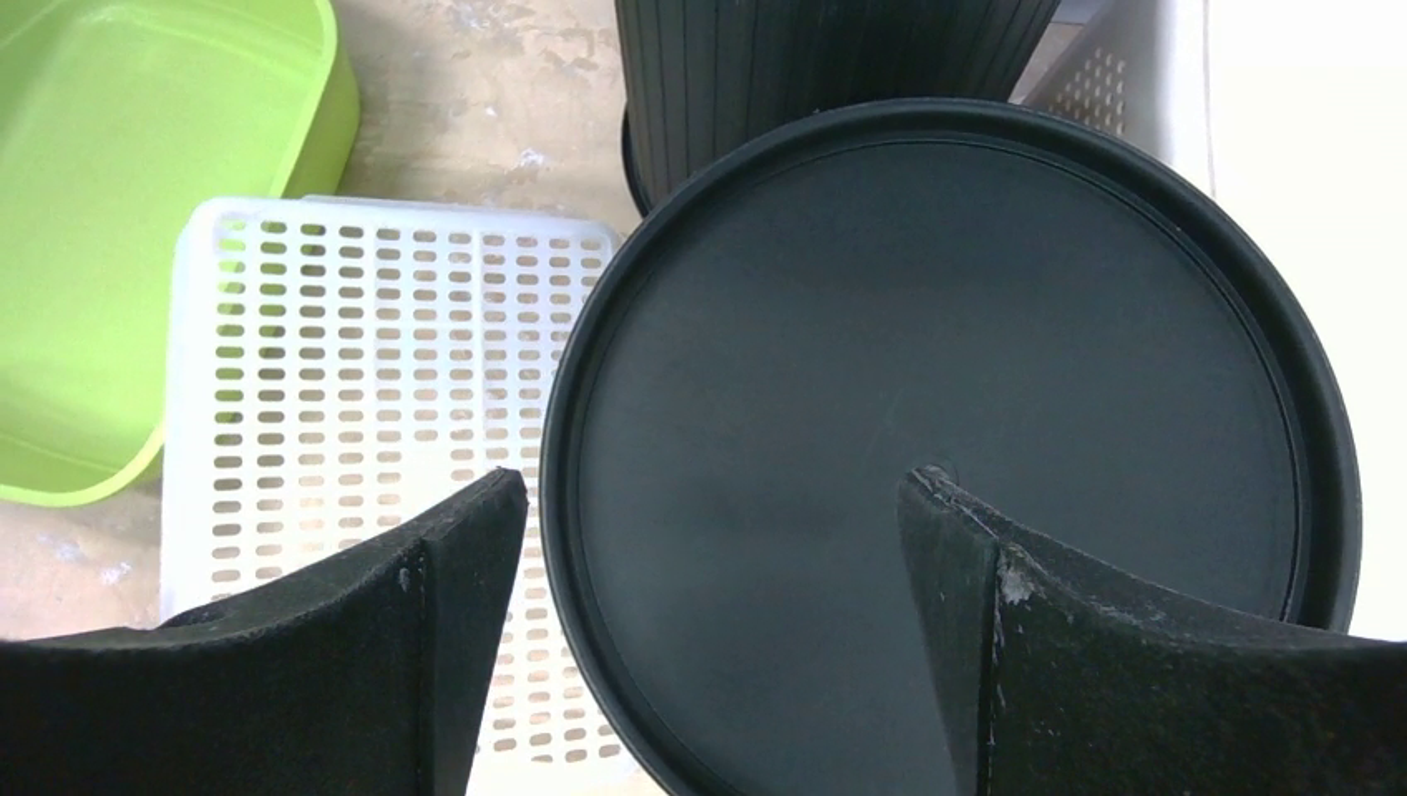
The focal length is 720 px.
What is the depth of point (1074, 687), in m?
0.077
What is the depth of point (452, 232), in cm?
34.5
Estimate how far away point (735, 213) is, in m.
0.228
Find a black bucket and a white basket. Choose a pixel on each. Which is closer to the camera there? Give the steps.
Black bucket: pixel (934, 286), depth ≈ 22.5 cm
White basket: pixel (374, 315), depth ≈ 32.8 cm
Compare the depths: 22.5 < 32.8
Answer: black bucket
